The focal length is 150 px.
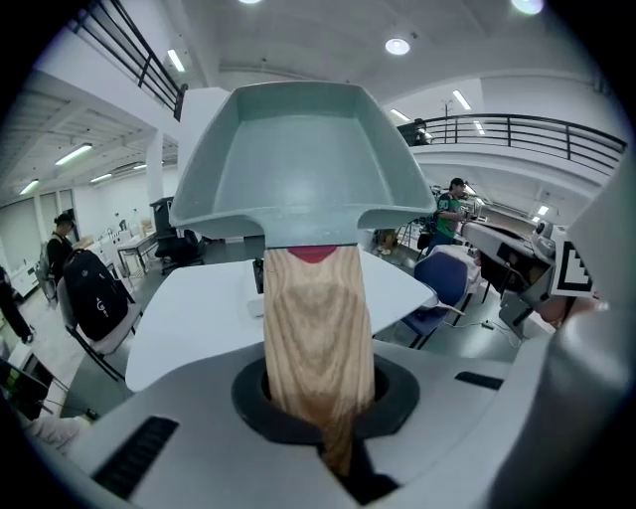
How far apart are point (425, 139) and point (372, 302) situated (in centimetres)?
515.0

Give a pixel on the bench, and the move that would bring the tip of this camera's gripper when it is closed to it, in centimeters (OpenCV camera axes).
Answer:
[189,319], offset (-42.6, 15.2, 26.7)

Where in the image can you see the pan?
(297, 160)

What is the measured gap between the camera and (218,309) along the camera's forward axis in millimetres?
445

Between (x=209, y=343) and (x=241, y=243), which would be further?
(x=241, y=243)

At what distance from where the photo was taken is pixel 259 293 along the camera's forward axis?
430 mm

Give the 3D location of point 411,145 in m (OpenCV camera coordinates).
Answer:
(2.711, -3.214, 3.313)

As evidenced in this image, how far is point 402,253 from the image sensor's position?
11.273ft

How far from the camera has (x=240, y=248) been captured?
8.866ft

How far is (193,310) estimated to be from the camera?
1.355 ft

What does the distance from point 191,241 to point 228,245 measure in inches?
48.56

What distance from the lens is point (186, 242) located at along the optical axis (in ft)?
4.92

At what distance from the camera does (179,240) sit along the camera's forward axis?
1.48 metres

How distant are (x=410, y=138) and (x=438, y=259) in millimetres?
4459

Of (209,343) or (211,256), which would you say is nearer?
(209,343)

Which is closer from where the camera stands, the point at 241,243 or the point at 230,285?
the point at 230,285

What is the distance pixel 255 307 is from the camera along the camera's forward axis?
41.1cm

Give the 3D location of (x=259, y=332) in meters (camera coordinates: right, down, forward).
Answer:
(-0.169, 0.221, 0.392)

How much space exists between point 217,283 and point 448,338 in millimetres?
2176

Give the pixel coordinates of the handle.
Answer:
[319,327]
